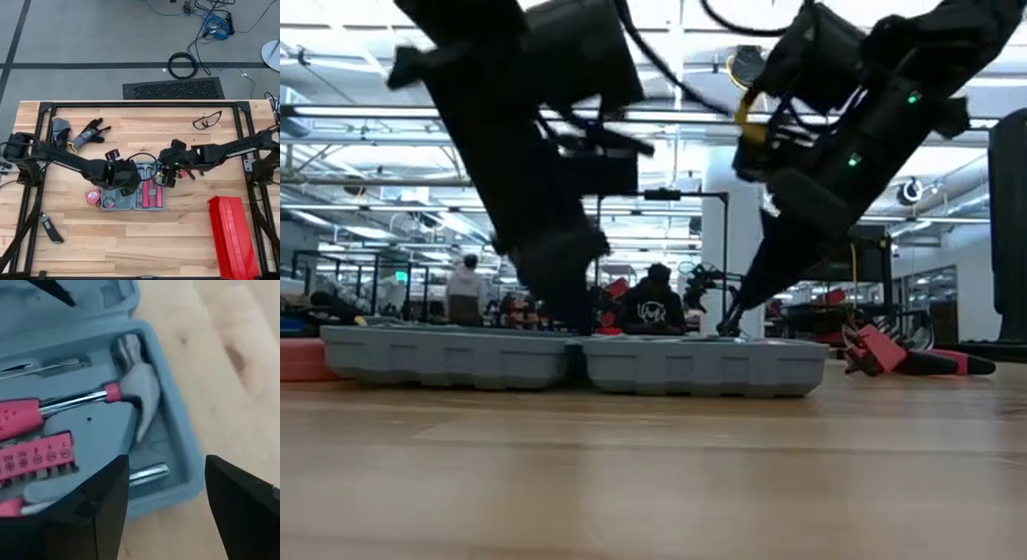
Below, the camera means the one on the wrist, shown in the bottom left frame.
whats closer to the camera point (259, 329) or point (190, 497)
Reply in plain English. Should be point (190, 497).
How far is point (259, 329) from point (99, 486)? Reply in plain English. Roughly 195mm.
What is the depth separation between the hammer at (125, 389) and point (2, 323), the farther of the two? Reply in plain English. 24mm, approximately.
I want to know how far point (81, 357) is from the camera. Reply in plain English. I'd say 182mm.
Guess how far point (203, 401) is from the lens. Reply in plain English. It's 181mm away.
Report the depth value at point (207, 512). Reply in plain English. Point (207, 512) sits about 155mm away.
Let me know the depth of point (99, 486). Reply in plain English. About 74mm from the camera.
